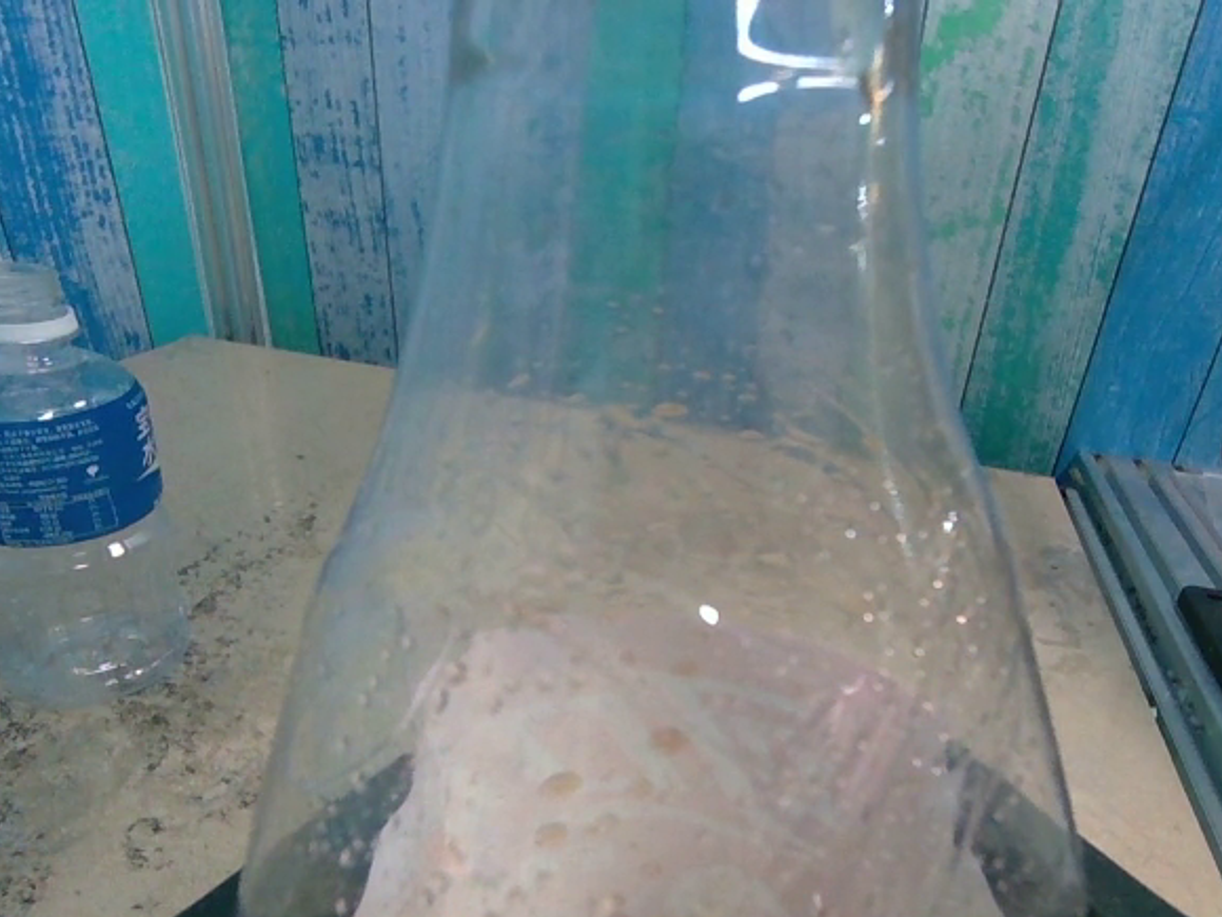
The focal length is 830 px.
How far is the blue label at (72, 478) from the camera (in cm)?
28.6
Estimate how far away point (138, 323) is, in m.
0.663
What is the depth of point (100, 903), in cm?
24.3
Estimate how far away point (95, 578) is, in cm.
29.6
